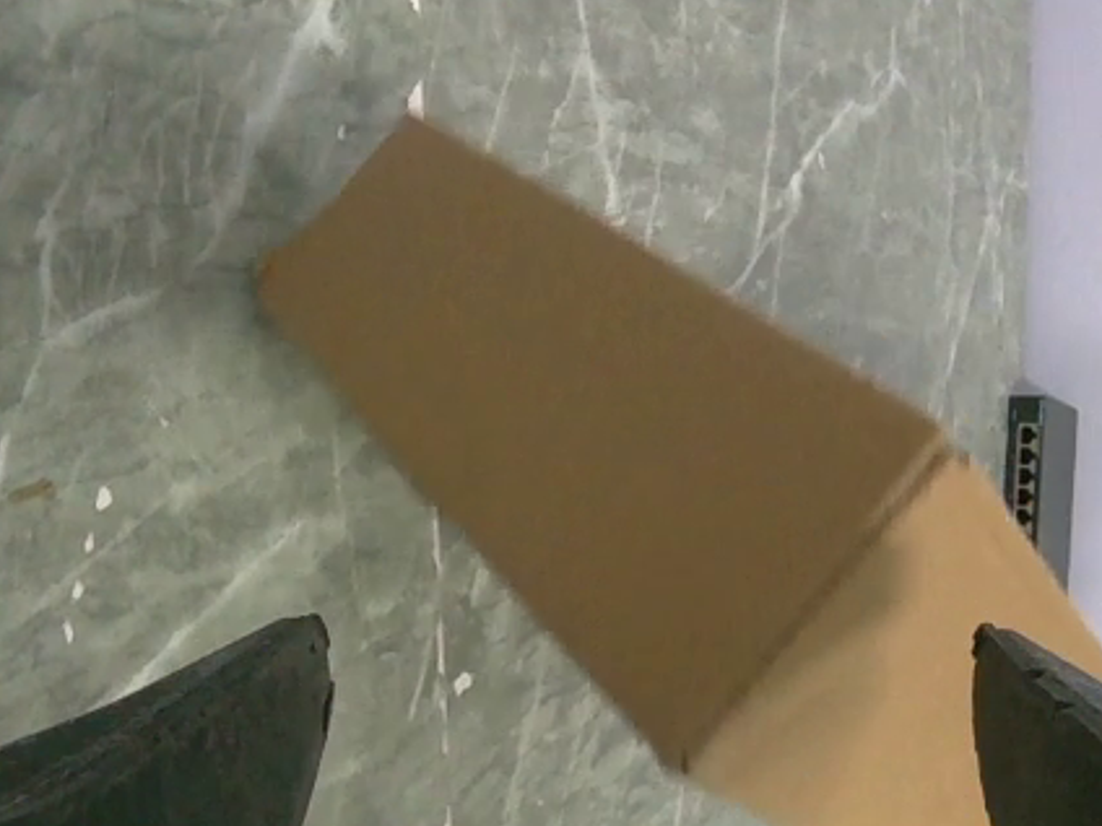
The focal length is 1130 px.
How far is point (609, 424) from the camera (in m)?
0.190
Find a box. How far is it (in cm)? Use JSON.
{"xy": [736, 520], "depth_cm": 16.6}
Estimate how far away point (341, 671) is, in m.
0.306
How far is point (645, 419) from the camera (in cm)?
18.6
